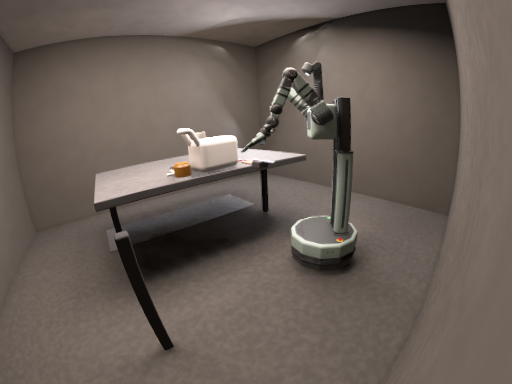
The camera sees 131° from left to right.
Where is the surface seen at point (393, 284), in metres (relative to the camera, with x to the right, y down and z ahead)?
(0.955, 0.643, 1.258)

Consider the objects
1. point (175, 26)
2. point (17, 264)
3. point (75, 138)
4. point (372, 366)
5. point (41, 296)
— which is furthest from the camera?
point (175, 26)

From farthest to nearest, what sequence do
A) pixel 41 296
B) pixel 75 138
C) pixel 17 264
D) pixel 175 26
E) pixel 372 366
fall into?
pixel 175 26, pixel 75 138, pixel 17 264, pixel 41 296, pixel 372 366

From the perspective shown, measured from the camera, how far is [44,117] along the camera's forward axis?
1.973 meters

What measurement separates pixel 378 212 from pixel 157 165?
2542 mm

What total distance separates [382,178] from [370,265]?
5.539ft

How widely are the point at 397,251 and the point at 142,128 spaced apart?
3.583 m

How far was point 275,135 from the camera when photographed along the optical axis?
4166mm

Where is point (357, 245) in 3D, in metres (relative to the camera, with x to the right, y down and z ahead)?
(0.898, 0.473, 1.802)

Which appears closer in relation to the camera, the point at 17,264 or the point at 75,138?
the point at 17,264

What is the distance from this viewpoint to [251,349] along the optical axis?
3.085 feet

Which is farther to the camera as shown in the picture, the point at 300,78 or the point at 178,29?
the point at 178,29

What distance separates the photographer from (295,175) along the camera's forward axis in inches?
158.40

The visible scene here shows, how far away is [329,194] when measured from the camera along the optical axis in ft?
10.333

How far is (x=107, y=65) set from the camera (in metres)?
2.394

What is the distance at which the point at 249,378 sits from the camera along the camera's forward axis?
773 mm

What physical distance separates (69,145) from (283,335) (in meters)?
3.375

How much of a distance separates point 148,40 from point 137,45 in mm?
201

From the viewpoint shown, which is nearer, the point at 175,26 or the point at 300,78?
the point at 300,78

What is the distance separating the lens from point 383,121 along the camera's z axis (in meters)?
2.530

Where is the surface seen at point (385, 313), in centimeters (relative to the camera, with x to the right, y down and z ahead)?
(77.0, 72.3, 103.8)

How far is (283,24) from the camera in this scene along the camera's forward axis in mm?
2850

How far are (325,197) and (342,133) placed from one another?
5.930 ft
